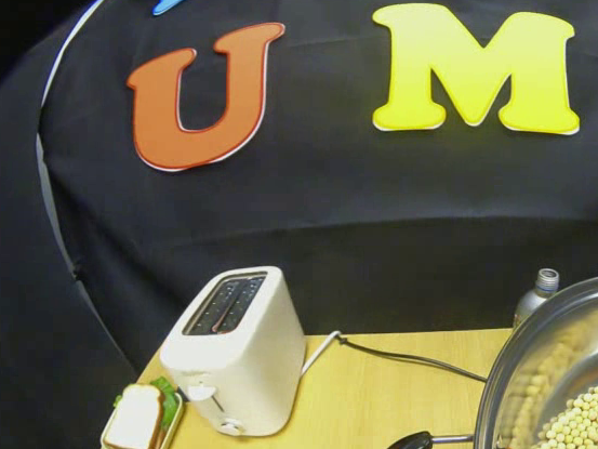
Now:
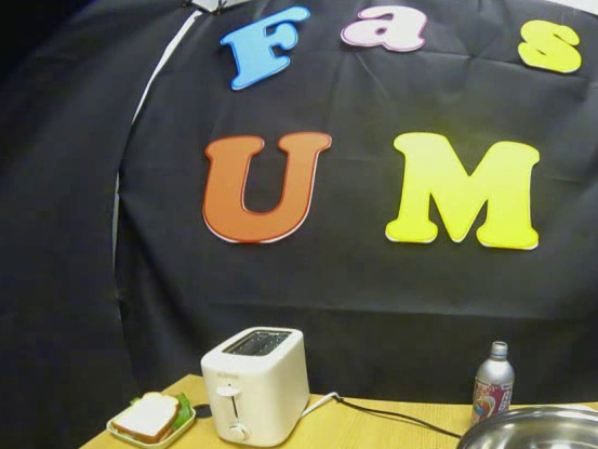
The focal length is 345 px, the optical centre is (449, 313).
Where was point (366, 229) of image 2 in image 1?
[345, 122]
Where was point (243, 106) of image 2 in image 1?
[168, 25]
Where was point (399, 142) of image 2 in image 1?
[380, 15]
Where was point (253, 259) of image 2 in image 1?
[206, 185]
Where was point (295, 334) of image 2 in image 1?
[273, 275]
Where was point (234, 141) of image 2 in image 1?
[159, 61]
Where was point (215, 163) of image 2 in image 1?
[140, 91]
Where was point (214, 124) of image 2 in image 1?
[134, 54]
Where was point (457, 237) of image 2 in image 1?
[473, 120]
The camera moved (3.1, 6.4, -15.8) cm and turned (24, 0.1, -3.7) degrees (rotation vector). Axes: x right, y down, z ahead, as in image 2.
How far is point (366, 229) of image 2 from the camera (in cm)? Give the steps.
In image 1: (345, 122)
Lens distortion: too large to triangulate
Depth by eye ≈ 69.1 cm
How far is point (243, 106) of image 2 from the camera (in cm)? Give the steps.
In image 1: (168, 25)
Lens distortion: too large to triangulate
Depth by eye ≈ 57.4 cm
